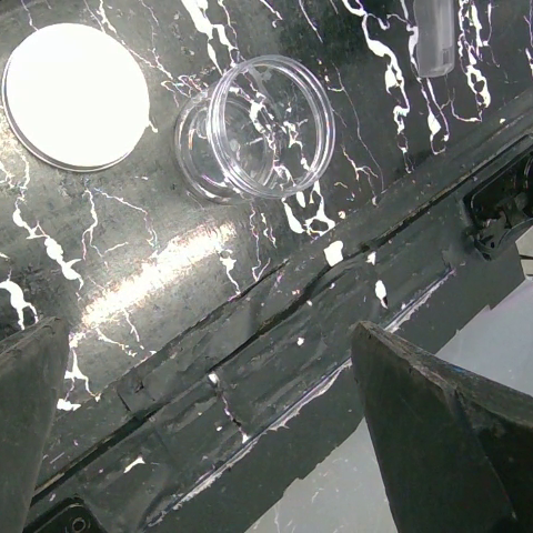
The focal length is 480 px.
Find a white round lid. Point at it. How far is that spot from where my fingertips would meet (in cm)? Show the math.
Where the fingertips would meet: pixel (208, 328), depth ≈ 14.9 cm
White round lid: pixel (76, 91), depth ≈ 27.7 cm
Ahead = object depth − fingertip depth = 27.7 − 14.9 = 12.8 cm
Right of the fingertips ≈ -7.8 cm
Down from the fingertips ≈ -12.2 cm
Distance = √(ahead² + right² + down²) = √(12.8² + (-7.8)² + (-12.2)²) = 19.3 cm
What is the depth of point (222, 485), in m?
0.34
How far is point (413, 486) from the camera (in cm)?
10.4
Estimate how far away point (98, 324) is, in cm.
29.9
